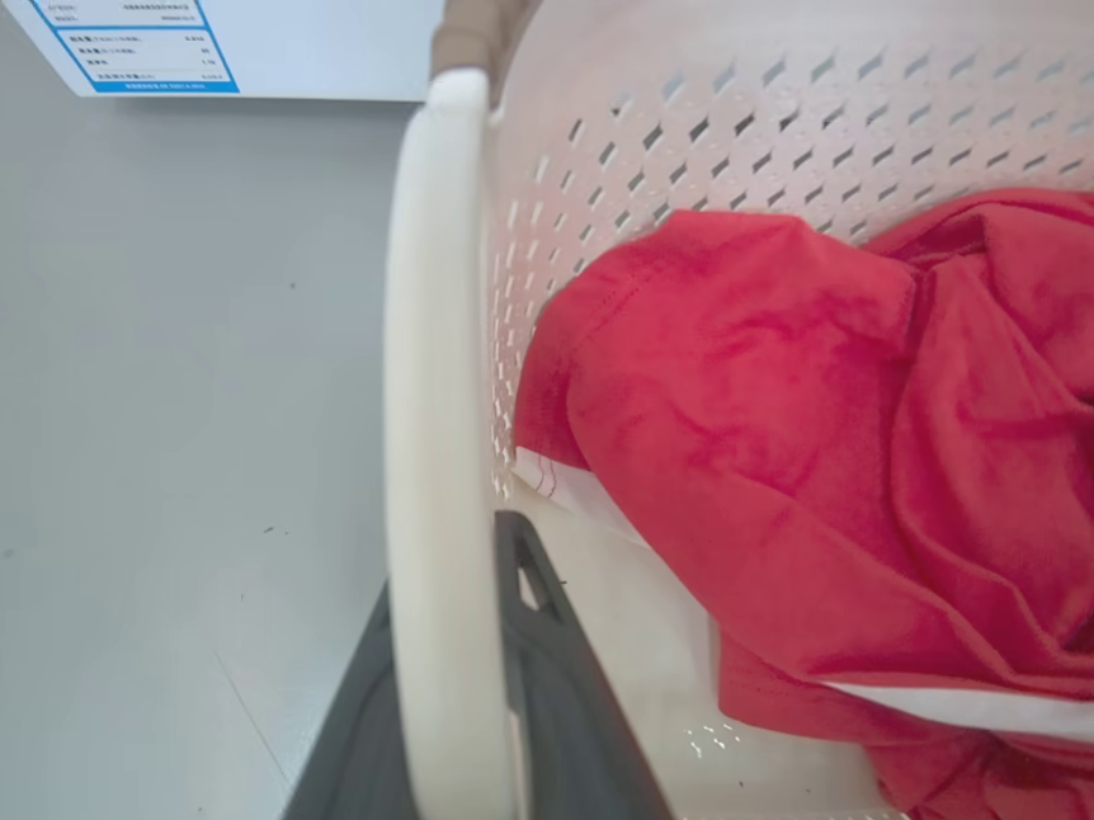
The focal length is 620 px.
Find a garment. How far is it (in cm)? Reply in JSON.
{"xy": [933, 436], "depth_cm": 16.2}
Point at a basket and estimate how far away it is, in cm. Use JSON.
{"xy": [836, 112], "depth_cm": 15.3}
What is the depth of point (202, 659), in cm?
23.5
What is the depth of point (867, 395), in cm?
17.5
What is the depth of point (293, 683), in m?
0.23
